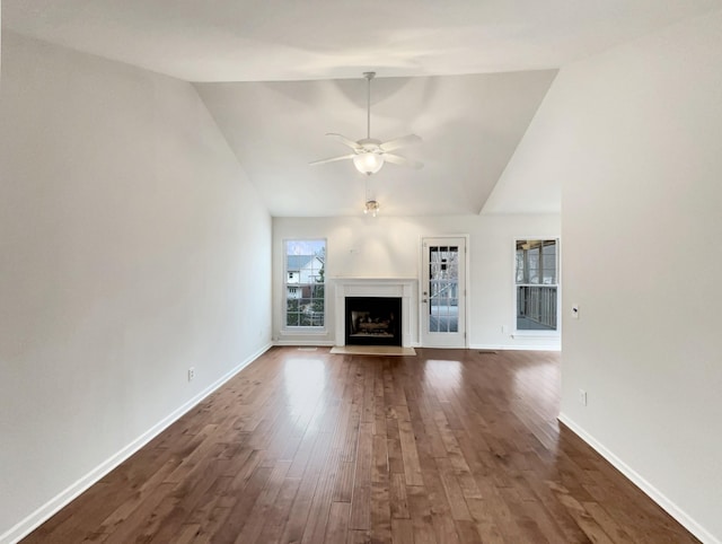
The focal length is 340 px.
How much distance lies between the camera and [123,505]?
206cm

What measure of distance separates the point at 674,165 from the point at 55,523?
4.13 metres

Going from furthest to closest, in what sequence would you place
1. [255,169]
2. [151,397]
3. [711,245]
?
1. [255,169]
2. [151,397]
3. [711,245]

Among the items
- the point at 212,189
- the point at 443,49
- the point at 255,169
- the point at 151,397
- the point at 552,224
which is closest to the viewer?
the point at 443,49

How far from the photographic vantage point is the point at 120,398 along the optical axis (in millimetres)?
2529

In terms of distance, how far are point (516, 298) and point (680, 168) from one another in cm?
442

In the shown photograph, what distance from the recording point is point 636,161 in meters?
2.32

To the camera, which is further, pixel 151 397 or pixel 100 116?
pixel 151 397

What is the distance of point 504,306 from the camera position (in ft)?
20.2

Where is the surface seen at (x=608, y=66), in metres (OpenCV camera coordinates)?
(1.80, -1.50, 2.46)

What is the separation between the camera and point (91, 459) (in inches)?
89.5

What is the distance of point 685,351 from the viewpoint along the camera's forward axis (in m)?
1.95

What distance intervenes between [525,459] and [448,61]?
302cm

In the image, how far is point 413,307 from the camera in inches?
249

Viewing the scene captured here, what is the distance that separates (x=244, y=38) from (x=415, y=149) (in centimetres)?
274

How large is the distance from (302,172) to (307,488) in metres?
4.02

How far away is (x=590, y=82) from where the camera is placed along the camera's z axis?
2.70 meters

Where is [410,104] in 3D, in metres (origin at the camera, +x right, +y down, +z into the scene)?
(0.52, -1.79, 3.62)

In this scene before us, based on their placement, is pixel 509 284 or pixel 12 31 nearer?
pixel 12 31

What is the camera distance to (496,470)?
2.44m

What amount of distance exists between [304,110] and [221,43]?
164 centimetres

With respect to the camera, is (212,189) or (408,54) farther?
(212,189)

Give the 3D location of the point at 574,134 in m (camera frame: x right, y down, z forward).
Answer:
(1.93, -1.24, 3.06)
